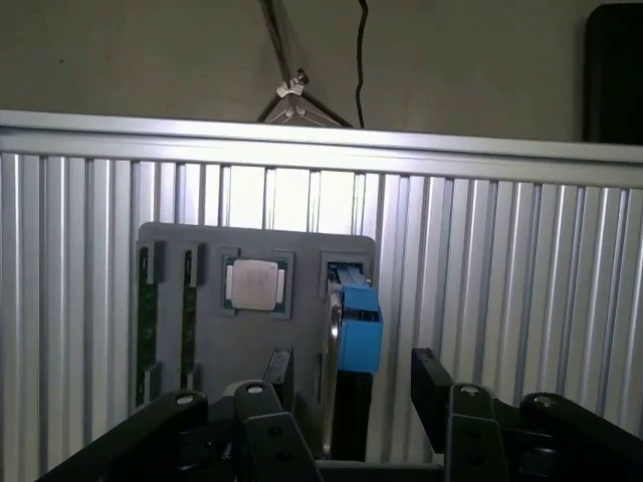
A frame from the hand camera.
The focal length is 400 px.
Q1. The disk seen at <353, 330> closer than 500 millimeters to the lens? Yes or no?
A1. yes

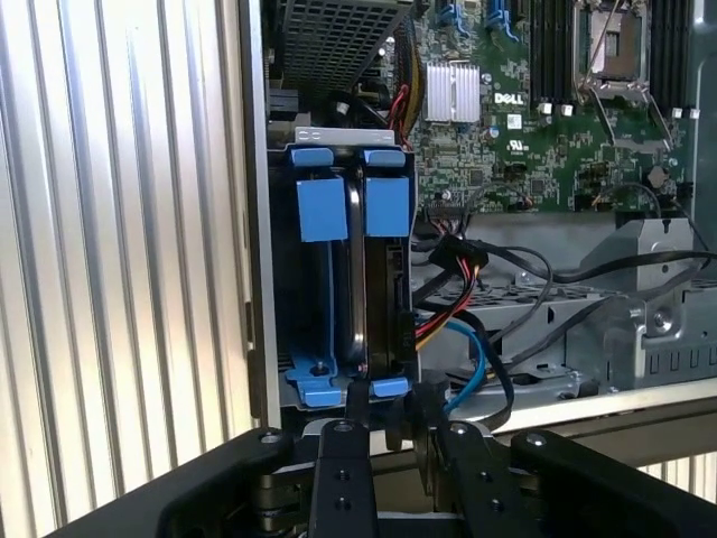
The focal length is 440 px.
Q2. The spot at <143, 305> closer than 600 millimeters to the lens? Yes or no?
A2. yes

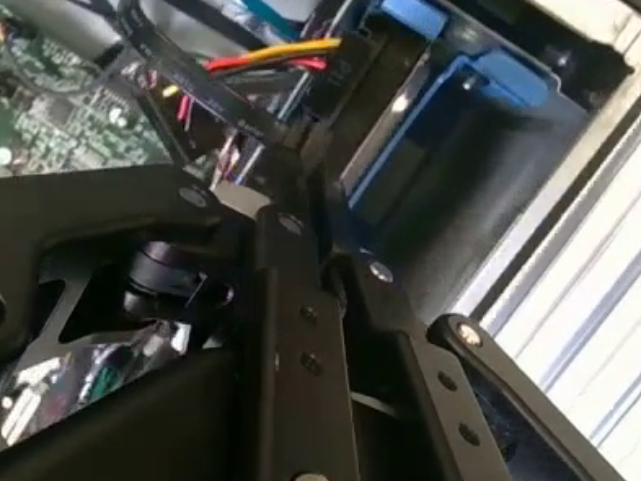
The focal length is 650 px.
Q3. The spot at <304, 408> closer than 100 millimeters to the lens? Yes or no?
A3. yes

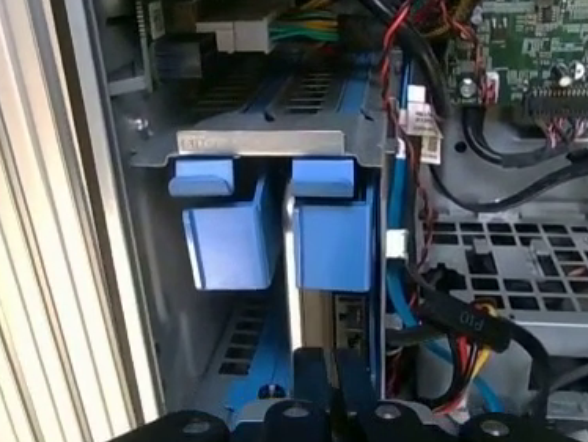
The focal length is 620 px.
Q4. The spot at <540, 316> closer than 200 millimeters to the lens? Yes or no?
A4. no

